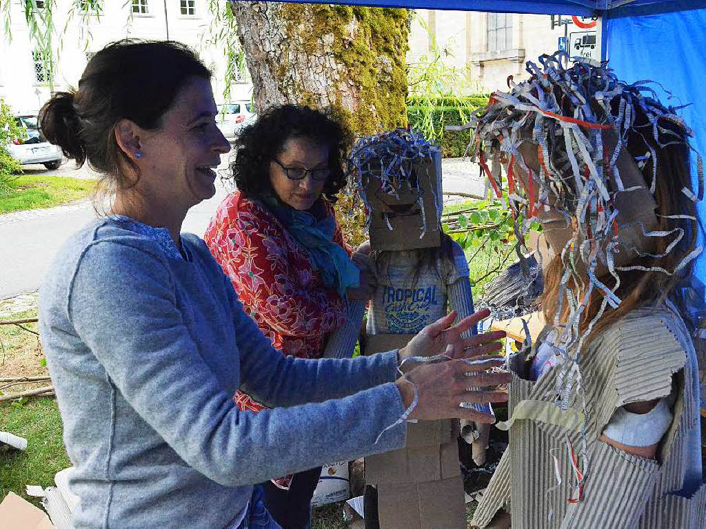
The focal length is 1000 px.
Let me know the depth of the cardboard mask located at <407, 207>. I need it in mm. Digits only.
2074
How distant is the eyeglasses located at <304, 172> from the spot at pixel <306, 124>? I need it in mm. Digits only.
116
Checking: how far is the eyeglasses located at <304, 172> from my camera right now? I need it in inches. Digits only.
82.7
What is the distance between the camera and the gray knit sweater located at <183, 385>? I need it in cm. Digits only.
131.9
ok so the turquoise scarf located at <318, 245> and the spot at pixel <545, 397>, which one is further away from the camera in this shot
turquoise scarf located at <318, 245>
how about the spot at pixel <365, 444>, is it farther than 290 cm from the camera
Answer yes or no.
no
